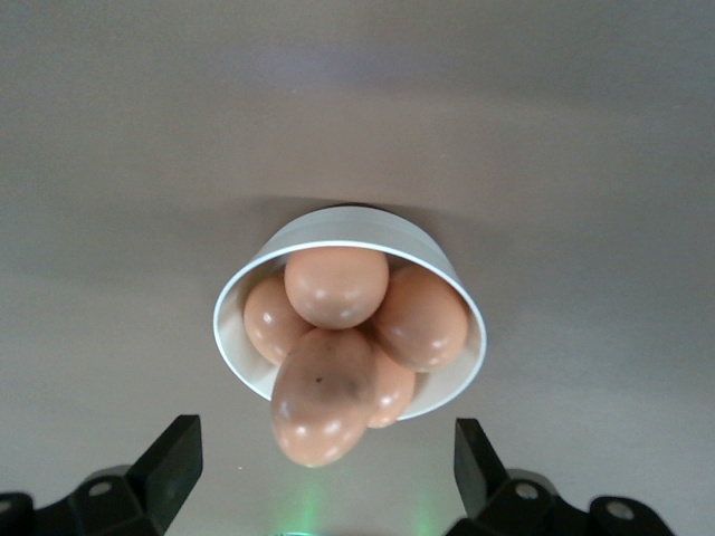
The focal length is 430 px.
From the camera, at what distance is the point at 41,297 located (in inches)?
9.78

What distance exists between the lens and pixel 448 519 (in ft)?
1.34

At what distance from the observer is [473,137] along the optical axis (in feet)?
0.56

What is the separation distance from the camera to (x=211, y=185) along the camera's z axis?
194mm

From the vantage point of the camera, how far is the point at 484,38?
0.491ft

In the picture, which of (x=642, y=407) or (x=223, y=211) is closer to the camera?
(x=223, y=211)

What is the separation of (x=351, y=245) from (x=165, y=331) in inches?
6.38

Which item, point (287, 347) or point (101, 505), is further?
point (287, 347)

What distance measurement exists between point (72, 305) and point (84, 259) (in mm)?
42

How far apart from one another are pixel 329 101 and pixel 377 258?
64 mm

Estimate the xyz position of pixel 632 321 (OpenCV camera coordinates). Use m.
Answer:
(0.145, 0.027, 0.228)

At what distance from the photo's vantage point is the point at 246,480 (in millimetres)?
384

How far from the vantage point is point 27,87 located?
0.17m

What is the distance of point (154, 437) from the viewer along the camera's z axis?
0.35 m

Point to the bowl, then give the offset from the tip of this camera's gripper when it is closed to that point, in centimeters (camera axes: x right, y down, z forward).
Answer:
[447, 269], offset (4.6, -6.0, 1.2)

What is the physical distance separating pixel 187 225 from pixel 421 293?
118mm

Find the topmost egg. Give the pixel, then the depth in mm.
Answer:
(325,393), 155 mm

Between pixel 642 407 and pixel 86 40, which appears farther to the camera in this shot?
pixel 642 407

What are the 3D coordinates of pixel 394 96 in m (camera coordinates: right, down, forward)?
(0.013, -0.066, 0.164)
